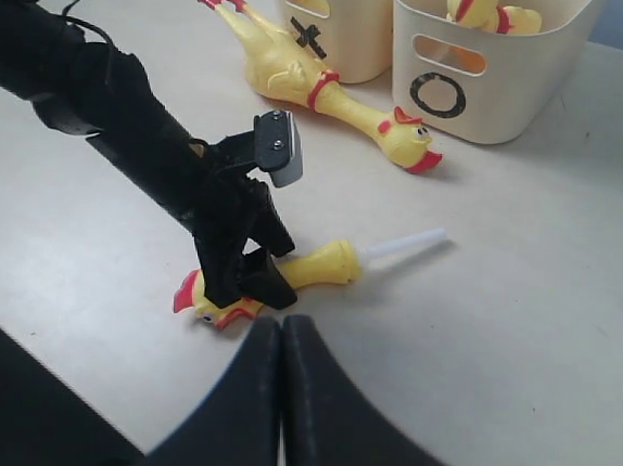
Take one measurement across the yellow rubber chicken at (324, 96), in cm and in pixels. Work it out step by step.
Real size ≈ 27.0 cm
Opposite edges: (238, 38), (430, 167)
Apparent size = √((430 − 238)² + (167 − 38)²) = 231 px
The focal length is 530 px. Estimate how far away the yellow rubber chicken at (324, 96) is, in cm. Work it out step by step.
Depth = focal length × real size / apparent size = 530 × 27.0 / 231 = 61.9 cm
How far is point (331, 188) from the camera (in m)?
0.574
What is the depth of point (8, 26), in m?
0.282
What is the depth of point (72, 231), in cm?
57.0
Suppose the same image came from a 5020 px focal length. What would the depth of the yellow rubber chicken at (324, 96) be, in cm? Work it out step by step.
Depth = focal length × real size / apparent size = 5020 × 27.0 / 231 = 586.8 cm
